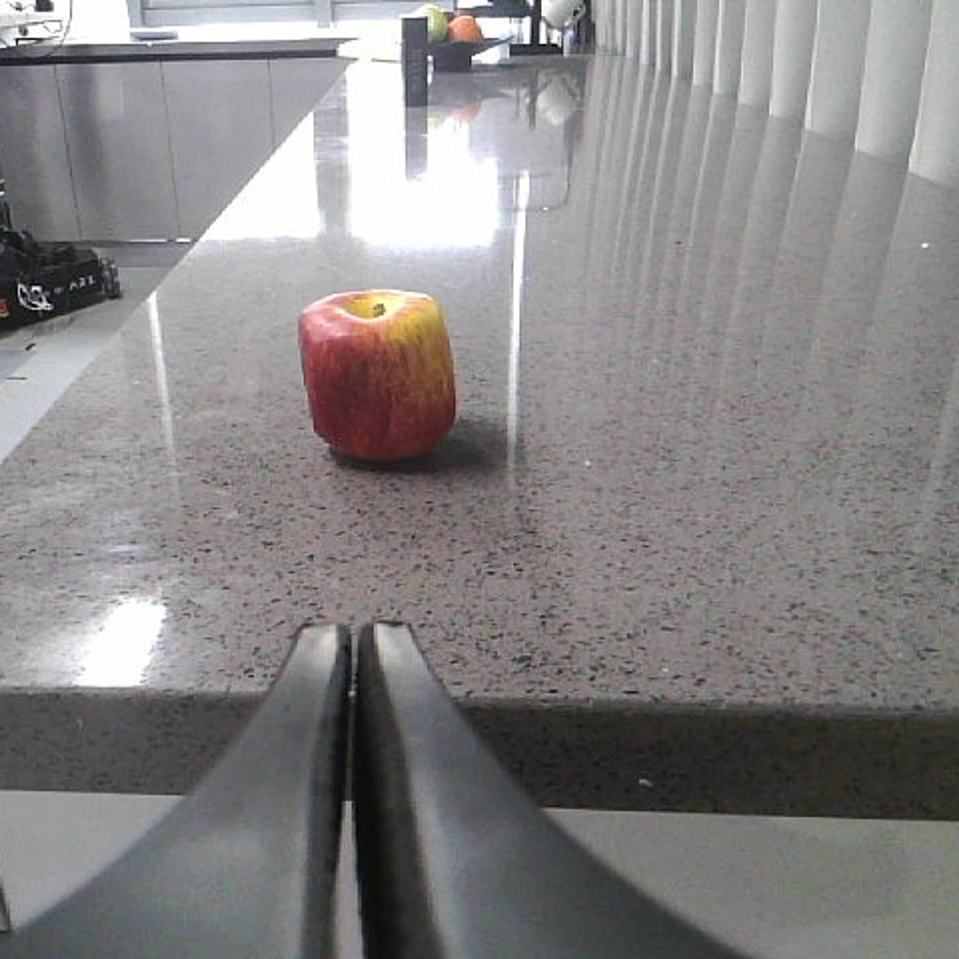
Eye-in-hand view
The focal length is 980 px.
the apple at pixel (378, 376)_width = 0.06 meters
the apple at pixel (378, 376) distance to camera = 0.39 meters
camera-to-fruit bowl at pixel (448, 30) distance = 2.24 meters
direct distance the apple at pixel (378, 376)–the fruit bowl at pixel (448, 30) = 2.07 meters
